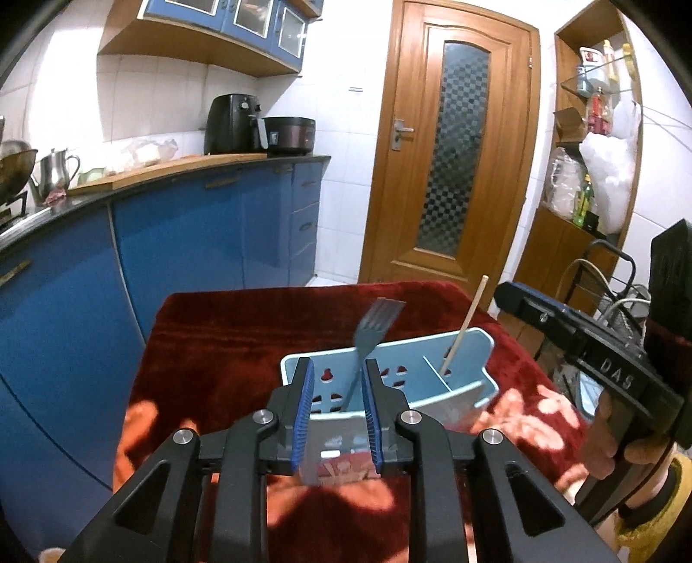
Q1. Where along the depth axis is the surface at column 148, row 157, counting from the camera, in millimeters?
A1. It's roughly 558 millimeters from the lens.

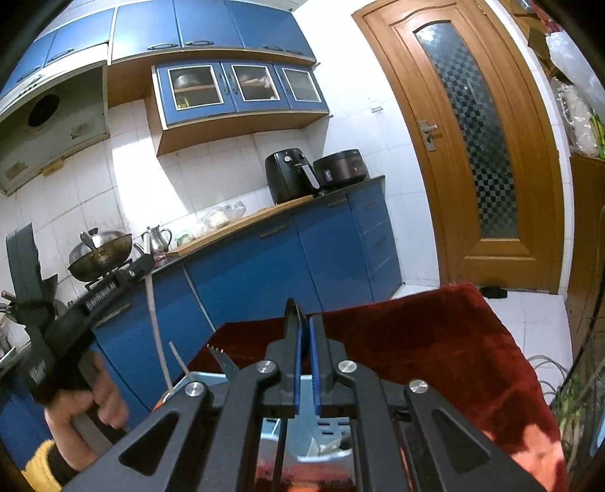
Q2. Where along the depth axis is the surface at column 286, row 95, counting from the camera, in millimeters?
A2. It's roughly 1099 millimeters from the lens.

